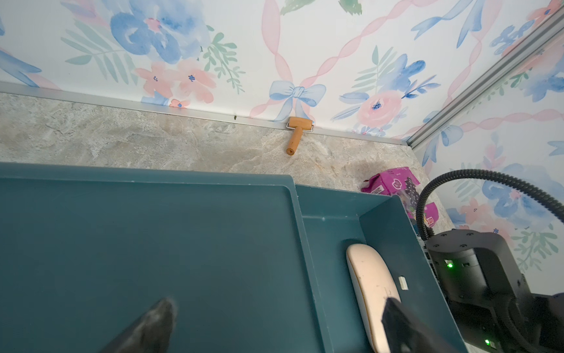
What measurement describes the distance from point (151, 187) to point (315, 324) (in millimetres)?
136

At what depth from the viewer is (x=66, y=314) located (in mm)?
100

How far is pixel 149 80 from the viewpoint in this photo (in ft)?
1.40

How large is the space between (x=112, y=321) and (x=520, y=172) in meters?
0.82

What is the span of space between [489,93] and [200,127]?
778 millimetres

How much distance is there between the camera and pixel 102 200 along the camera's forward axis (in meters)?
0.13

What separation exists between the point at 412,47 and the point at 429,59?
0.07 metres

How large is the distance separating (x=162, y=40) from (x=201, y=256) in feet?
1.29

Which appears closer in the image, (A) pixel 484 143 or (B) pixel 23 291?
(B) pixel 23 291

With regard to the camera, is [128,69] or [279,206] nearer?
[279,206]

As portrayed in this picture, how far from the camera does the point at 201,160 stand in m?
0.42

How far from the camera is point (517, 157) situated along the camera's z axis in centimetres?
56.3

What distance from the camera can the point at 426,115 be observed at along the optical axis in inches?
28.07

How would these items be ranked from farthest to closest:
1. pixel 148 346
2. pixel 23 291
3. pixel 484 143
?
pixel 484 143
pixel 23 291
pixel 148 346

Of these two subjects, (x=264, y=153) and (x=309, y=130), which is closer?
(x=264, y=153)

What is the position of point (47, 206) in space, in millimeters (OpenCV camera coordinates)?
(-128, 15, 117)

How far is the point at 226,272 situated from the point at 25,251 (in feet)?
0.33

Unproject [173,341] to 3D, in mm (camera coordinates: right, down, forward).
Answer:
(-56, 80, 111)

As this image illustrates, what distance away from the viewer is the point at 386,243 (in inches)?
10.98

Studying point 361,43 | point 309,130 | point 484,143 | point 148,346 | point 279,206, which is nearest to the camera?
point 148,346

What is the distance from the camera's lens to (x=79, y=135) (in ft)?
1.18

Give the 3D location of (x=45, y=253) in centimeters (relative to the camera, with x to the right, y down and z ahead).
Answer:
(-11.9, 3.6, 10.8)

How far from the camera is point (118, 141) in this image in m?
0.38
